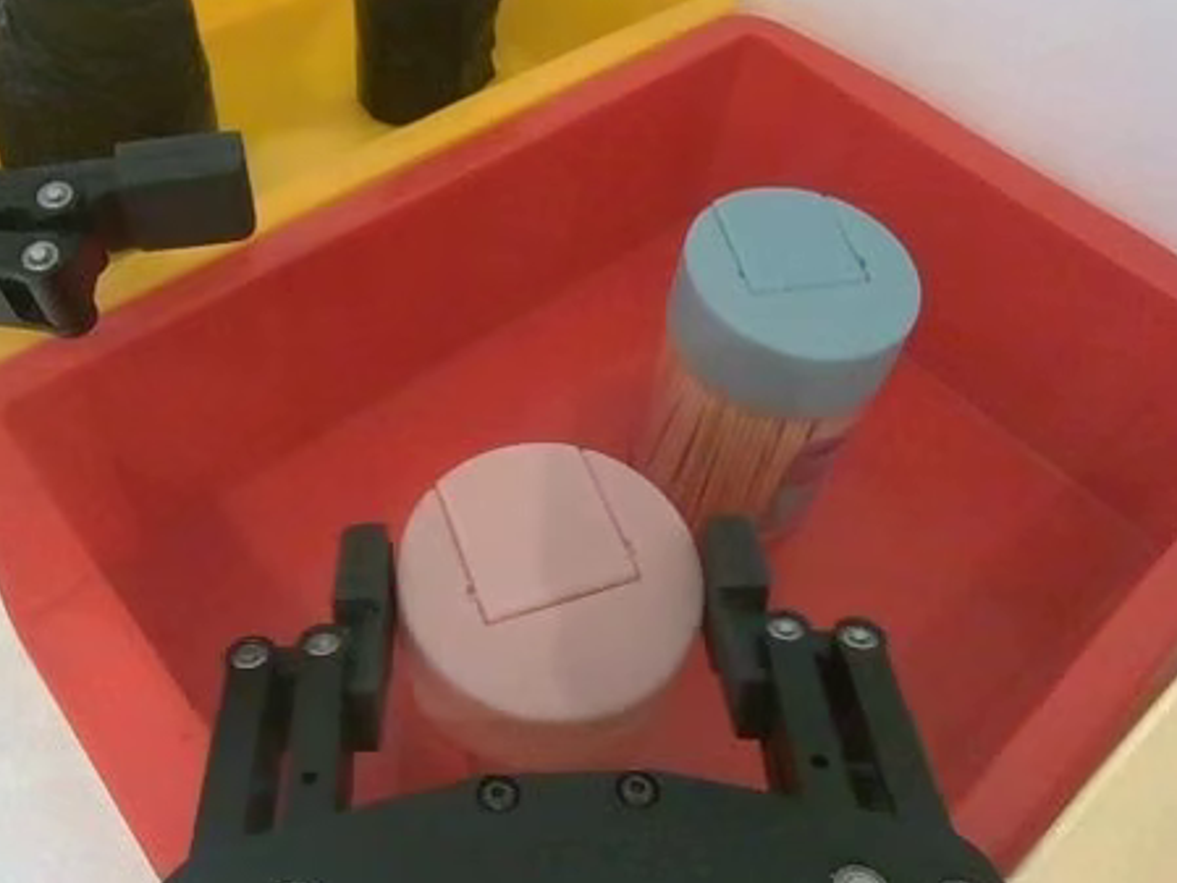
Planning a pinch grasp on the pink-lidded jar: how wide is it? In centimeters, please. Leave out the unit.

4.3

what is distance of the pink-lidded jar to the camera
In centimeters, please. Leave out the unit.

13.9

